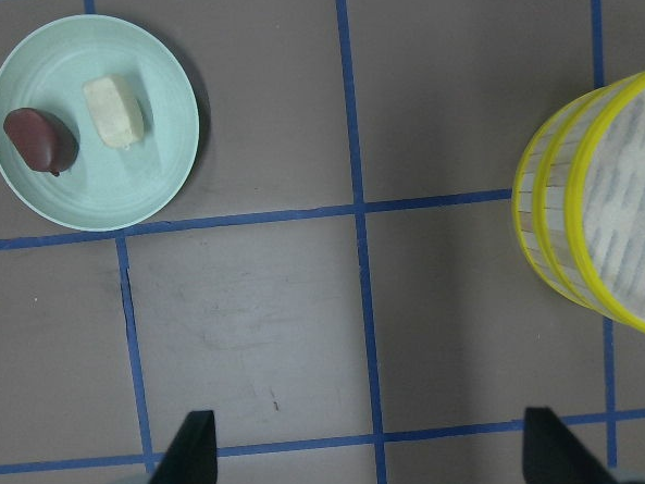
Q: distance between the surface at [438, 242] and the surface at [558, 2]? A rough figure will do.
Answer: around 256mm
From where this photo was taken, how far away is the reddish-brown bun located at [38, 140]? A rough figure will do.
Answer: around 460mm
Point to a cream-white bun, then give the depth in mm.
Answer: [115, 110], 451mm
